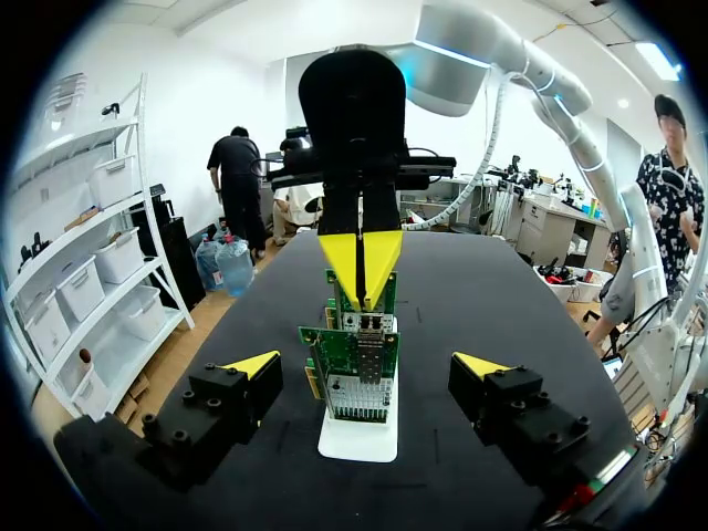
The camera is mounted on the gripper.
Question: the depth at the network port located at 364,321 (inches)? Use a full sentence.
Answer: The network port located at 364,321 is at a depth of 5.1 in.

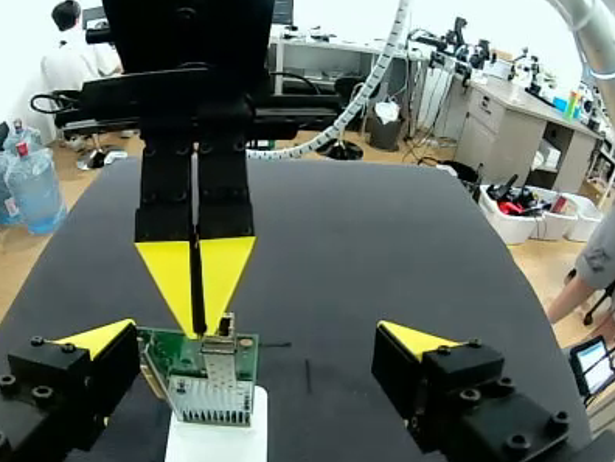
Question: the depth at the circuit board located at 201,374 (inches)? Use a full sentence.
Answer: The circuit board located at 201,374 is at a depth of 6.4 in.

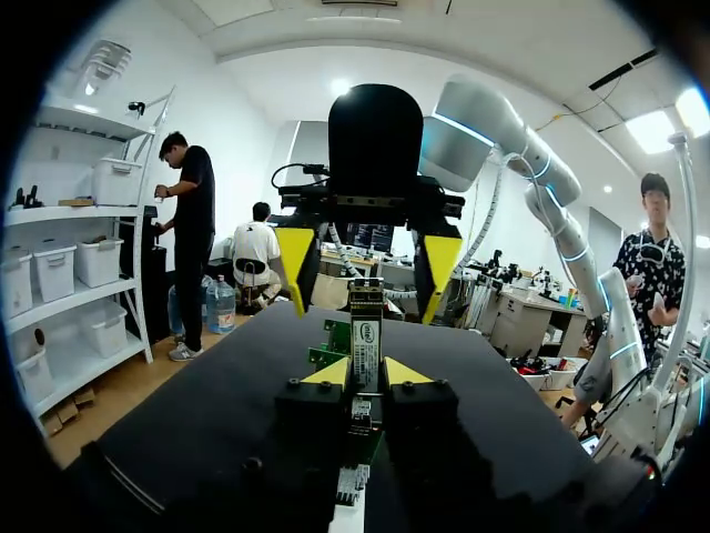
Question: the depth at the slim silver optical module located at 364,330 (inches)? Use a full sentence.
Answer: The slim silver optical module located at 364,330 is at a depth of 4.7 in.

